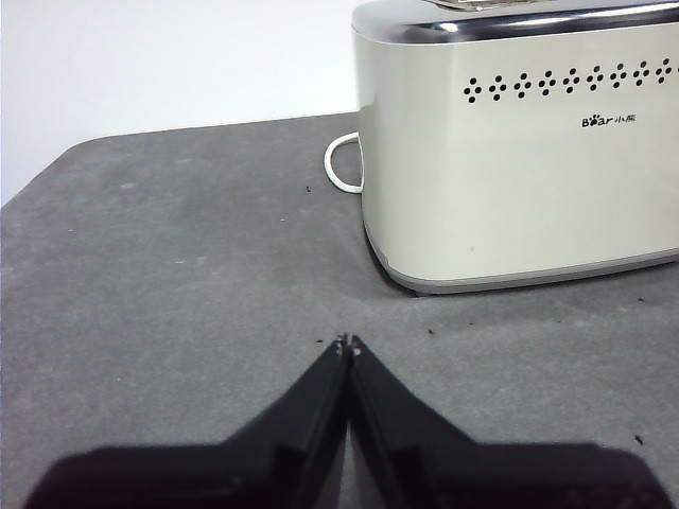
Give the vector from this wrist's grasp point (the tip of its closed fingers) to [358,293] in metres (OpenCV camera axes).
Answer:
(0.008, 0.002, 0.228)

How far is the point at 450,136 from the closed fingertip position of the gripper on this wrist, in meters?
0.18

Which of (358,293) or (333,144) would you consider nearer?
(358,293)

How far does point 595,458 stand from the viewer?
55 mm

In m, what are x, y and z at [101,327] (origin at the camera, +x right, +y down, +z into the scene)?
(-0.179, 0.052, 0.352)

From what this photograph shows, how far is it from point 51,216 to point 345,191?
0.32 metres

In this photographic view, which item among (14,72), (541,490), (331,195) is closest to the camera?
(541,490)

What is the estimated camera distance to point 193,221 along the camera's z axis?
1.582 feet

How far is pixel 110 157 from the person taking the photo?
66.0 centimetres

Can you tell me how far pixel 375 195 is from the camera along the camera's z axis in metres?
0.34

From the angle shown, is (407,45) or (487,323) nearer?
(407,45)

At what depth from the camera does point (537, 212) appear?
0.990ft

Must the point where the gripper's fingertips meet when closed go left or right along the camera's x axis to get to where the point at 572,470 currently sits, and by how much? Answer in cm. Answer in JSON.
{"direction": "right", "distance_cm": 2.5}

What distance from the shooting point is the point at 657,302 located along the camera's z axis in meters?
0.32

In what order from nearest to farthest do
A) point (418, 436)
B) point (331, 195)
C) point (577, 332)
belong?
point (418, 436), point (577, 332), point (331, 195)

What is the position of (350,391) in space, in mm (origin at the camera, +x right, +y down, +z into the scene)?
(1, 31, 109)

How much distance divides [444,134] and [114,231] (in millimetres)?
354

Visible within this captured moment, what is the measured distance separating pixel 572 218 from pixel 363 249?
6.59 inches

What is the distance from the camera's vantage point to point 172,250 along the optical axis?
0.44 meters

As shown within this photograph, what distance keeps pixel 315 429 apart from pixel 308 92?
737mm

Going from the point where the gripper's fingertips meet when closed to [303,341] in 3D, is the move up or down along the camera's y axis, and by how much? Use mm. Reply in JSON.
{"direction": "down", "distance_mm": 31}

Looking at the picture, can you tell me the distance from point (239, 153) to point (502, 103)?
44.5cm

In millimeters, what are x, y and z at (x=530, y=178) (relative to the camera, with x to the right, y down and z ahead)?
(109, -46, 288)

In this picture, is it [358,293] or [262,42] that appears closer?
[358,293]

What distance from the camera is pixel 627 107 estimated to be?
0.888 feet

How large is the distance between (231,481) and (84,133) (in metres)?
0.81

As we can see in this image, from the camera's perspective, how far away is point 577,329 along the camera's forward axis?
310 mm
